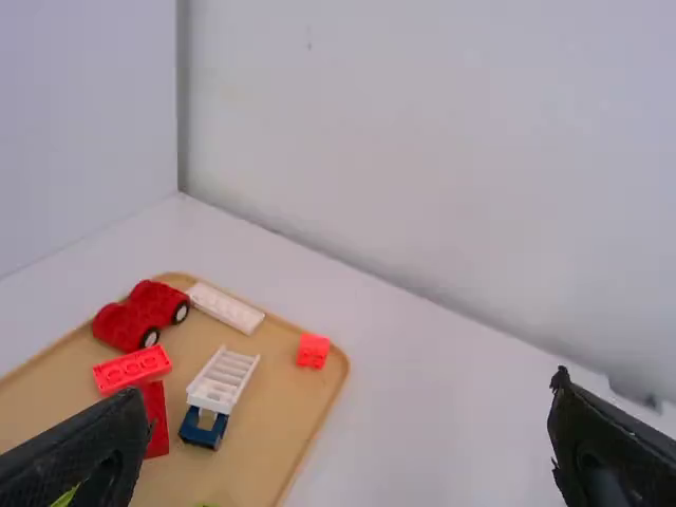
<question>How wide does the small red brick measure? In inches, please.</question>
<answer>1.3 inches</answer>
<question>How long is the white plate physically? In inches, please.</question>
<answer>3.9 inches</answer>
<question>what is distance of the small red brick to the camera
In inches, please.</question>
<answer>17.5 inches</answer>
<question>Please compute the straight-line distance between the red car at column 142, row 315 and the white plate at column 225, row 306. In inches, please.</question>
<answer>3.7 inches</answer>
